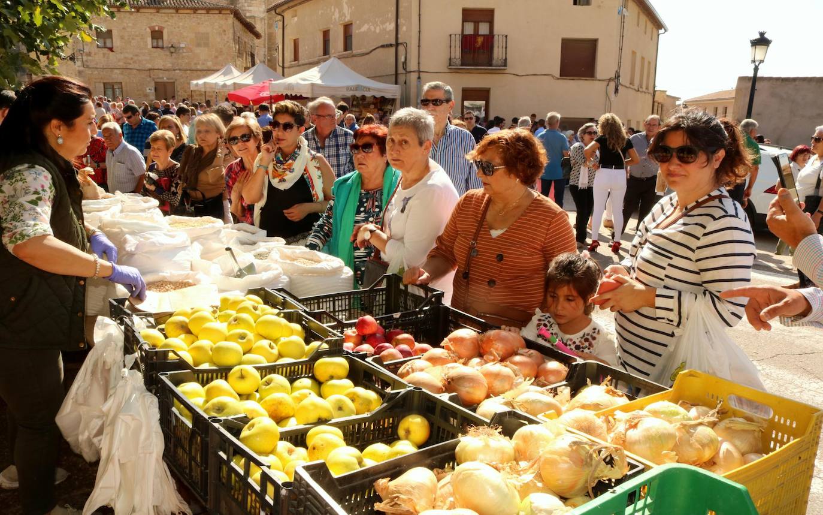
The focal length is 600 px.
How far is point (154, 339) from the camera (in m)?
2.42
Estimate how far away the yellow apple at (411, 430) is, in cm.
192.0
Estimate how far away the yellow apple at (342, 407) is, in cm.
200.6
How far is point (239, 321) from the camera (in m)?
2.56
